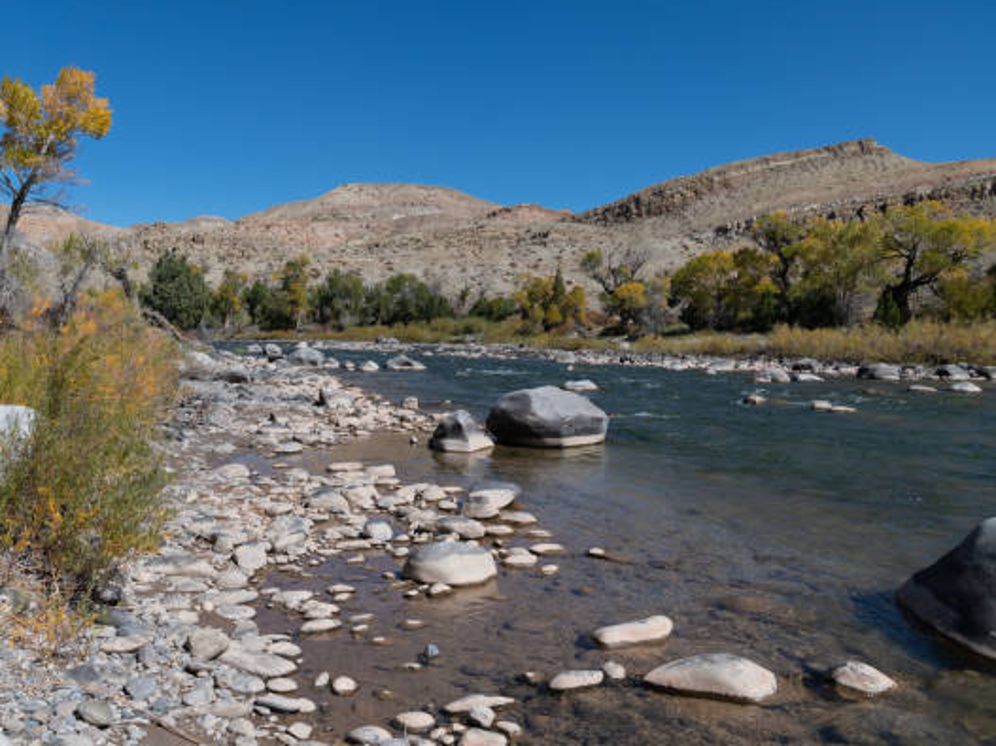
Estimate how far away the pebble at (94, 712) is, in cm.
268.9
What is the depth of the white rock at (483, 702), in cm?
323.0
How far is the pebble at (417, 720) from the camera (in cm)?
305.7
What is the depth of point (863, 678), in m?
3.48
